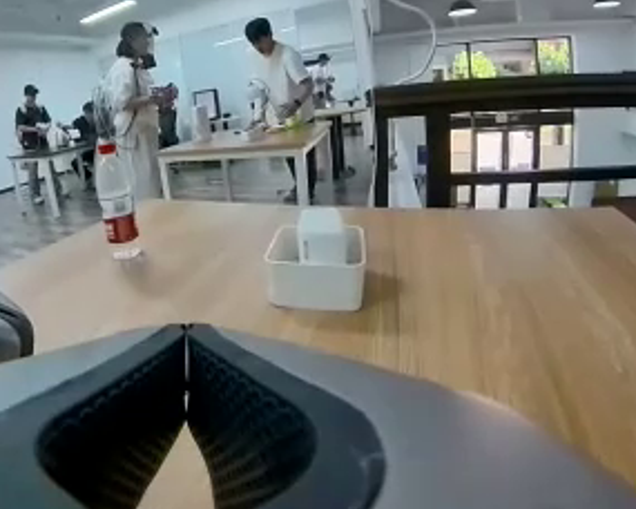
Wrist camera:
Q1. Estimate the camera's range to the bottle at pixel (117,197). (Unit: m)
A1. 0.52

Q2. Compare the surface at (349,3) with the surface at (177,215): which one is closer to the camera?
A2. surface at (177,215)

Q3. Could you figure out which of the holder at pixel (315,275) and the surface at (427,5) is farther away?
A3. surface at (427,5)

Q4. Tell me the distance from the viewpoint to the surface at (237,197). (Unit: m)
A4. 3.23

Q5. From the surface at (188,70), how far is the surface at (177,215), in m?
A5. 5.00

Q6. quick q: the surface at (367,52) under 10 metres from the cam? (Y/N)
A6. Y

